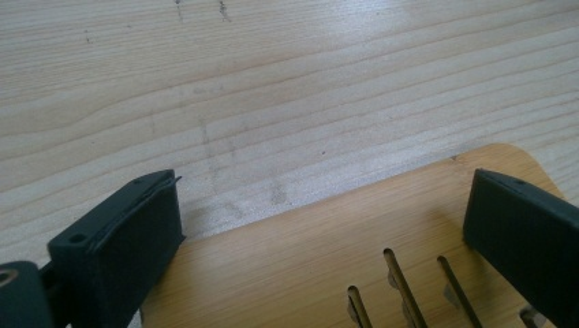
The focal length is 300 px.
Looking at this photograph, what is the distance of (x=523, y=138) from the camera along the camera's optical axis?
0.124m

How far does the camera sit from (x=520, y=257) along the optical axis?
0.220 ft

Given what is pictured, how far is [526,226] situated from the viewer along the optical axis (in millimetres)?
65

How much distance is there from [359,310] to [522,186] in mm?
54

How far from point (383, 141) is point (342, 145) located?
0.056 ft

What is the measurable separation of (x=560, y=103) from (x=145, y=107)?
0.598 feet

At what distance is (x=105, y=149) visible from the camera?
0.112 metres

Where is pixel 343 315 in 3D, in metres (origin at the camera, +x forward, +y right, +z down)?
(0.085, 0.015, 0.043)

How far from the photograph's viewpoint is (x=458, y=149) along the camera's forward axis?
4.75 inches

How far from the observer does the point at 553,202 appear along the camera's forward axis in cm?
6.3

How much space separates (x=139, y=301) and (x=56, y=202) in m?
0.062

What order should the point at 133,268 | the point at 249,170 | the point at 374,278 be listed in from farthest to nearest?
the point at 249,170 → the point at 374,278 → the point at 133,268

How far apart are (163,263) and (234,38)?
4.13 inches

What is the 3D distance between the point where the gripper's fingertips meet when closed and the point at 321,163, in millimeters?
8

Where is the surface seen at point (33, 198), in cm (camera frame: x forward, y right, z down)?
(10.3, -9.0, 1.2)

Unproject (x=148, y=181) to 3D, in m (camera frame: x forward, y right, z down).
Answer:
(0.079, -0.038, 0.004)

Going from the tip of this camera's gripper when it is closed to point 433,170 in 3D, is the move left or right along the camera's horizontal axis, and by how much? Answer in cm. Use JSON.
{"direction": "right", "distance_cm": 4.2}

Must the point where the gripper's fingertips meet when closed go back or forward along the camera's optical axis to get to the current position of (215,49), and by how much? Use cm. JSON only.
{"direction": "forward", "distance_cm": 2.2}

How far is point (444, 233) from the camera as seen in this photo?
3.81 inches

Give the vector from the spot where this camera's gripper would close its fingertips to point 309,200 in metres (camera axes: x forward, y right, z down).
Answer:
(-0.005, -0.002, 0.006)

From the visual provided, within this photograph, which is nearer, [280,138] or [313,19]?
[280,138]

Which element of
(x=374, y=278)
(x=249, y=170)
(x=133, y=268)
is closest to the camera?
(x=133, y=268)

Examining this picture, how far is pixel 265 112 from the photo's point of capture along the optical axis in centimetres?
12.3

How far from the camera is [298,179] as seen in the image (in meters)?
0.112

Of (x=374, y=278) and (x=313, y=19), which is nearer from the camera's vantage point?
(x=374, y=278)

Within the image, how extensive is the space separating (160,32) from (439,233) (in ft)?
0.474

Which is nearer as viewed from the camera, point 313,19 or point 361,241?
point 361,241
